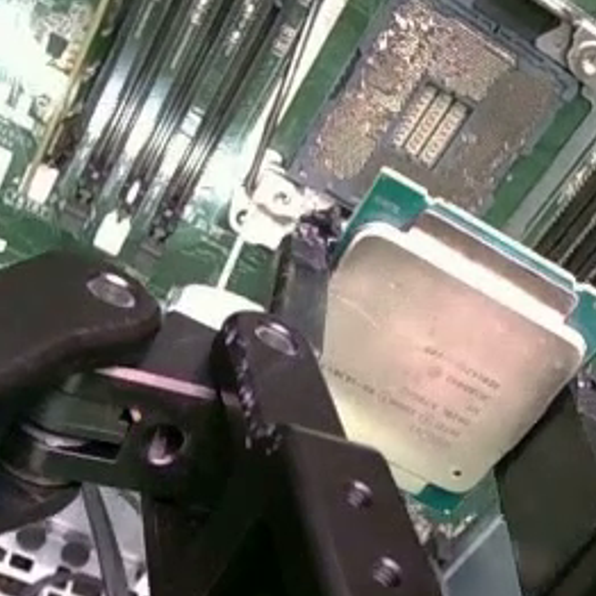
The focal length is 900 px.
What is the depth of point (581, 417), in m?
0.145
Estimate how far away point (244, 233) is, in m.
0.242
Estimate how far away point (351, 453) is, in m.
0.093
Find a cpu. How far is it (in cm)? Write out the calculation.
Pixel: (456, 365)
Edges: (328, 285), (542, 414)
Size in the image = sqrt((542 - 328)^2 + (414 - 285)^2) = 250 px
Real size ≈ 4.2 cm
Depth = focal length * real size / size in the image = 900 * 4.2 / 250 = 15.1 cm
